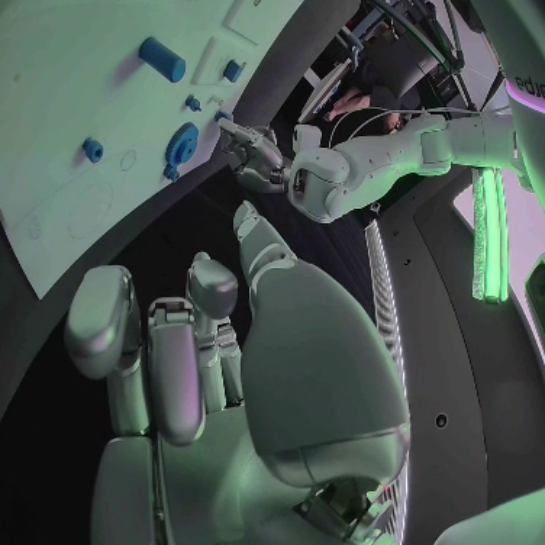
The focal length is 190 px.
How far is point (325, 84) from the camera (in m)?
1.122
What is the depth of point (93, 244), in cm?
20.9
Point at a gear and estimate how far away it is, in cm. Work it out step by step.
Pixel: (180, 145)
Edges: (165, 175), (194, 126)
Size in pixels = sqrt((194 - 165)^2 + (175 - 126)^2) = 57 px
Real size ≈ 7.5 cm
Depth = focal length * real size / size in pixels = 190 * 7.5 / 57 = 25.0 cm
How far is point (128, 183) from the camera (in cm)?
20.1
